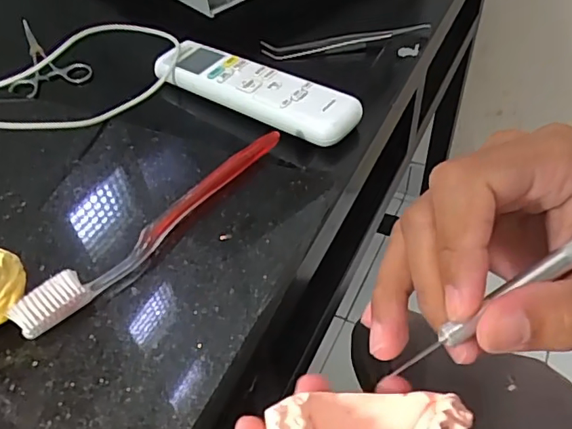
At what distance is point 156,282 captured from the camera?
0.274 meters

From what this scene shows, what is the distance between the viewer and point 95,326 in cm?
25.8

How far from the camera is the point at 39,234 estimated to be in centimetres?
30.6

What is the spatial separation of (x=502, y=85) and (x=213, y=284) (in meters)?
0.988

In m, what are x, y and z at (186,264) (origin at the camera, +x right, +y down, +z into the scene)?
(-0.055, 0.028, 0.282)

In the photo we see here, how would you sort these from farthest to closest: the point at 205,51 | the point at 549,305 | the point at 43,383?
the point at 205,51 > the point at 43,383 > the point at 549,305

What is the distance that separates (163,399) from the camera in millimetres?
229

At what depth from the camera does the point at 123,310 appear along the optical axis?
265mm

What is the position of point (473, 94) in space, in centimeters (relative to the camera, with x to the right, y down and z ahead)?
(38.2, -24.3, 108.1)

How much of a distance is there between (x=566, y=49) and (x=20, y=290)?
44.13 inches

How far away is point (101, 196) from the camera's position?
322mm

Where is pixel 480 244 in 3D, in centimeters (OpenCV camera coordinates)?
(6.0, 0.9, 16.0)

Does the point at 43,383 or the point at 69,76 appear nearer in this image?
the point at 43,383

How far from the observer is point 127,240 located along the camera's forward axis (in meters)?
0.295

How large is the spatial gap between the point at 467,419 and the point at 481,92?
1020 mm

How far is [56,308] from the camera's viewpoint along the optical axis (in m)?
0.253

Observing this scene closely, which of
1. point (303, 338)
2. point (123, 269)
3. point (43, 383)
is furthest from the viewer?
point (303, 338)

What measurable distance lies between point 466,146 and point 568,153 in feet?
3.374

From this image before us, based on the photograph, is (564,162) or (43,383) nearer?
(564,162)

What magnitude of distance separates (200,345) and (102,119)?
0.205 metres

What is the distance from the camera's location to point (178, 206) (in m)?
0.303

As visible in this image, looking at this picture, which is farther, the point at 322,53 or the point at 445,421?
the point at 322,53

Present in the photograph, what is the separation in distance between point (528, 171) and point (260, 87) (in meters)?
0.257
